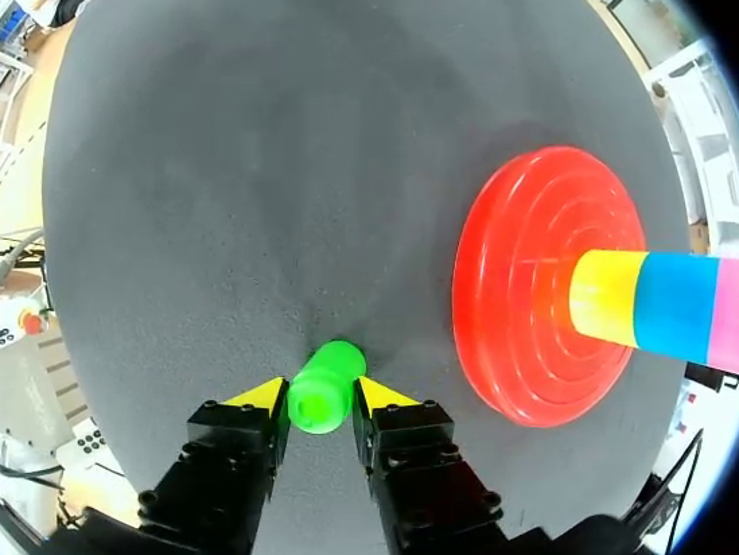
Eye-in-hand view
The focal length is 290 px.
> I want to know how far the surface at (494, 290) is from the camera.
[a] 117 mm
[b] 77 mm
a
> Give the depth of the dark worktop at (253, 166) relative to the camera.
[a] 129 mm
[b] 83 mm
a
> Camera distance of the green cylinder at (323, 384)?
[a] 60 mm
[b] 84 mm
b
> More than 56 mm between the camera and the surface at (228, 72)?
[a] Yes
[b] No
a
> So how far away from us is the surface at (282, 330) in this picture?
[a] 317 mm
[b] 207 mm
[c] 135 mm
[d] 88 mm
c
> Is the surface at (439, 420) further back in the scene than the surface at (252, 266)?
[a] Yes
[b] No
b
> How far away from the viewer does the surface at (142, 159) sit?
[a] 278 mm
[b] 185 mm
[c] 123 mm
[d] 418 mm
c
